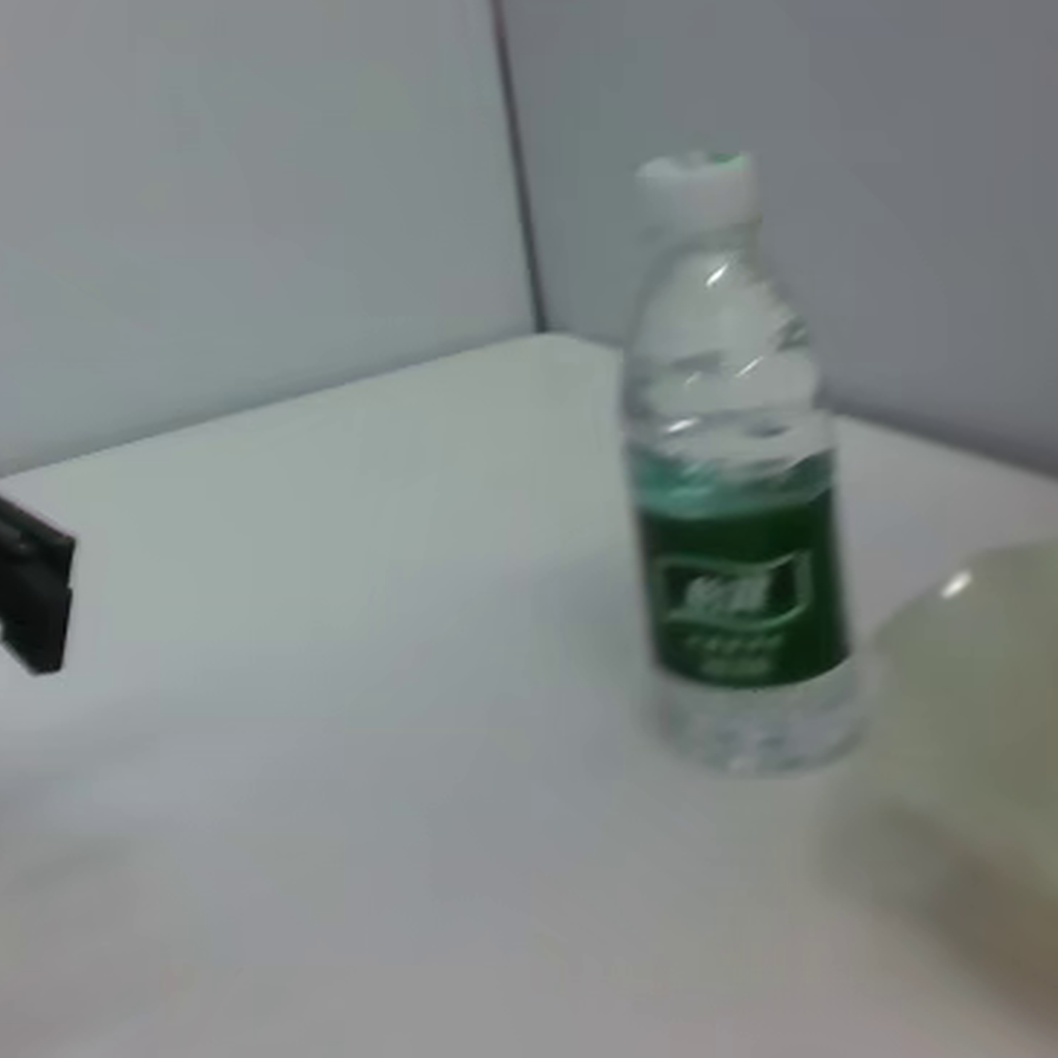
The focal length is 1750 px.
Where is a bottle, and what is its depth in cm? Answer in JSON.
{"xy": [729, 427], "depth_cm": 48.1}
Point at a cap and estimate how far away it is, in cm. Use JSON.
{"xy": [697, 189], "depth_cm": 47.2}
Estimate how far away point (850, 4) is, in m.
0.740
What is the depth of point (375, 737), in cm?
56.9
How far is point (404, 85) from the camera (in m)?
0.968
